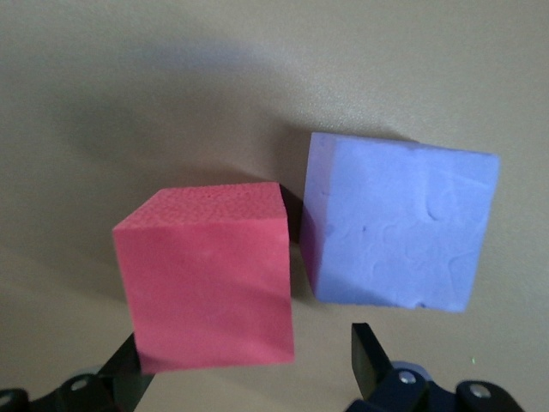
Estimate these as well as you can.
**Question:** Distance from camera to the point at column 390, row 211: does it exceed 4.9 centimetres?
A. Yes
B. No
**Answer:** A.

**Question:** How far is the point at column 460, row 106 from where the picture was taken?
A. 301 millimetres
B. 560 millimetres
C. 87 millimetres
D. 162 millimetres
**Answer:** D.

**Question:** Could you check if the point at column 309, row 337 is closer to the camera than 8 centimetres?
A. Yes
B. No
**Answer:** B.

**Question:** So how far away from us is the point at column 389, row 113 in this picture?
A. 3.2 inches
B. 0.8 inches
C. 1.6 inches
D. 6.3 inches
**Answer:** D.

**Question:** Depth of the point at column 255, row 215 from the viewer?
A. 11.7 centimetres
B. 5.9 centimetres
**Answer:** A.

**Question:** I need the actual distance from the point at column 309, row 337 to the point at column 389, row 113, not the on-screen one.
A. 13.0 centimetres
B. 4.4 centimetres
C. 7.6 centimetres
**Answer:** A.

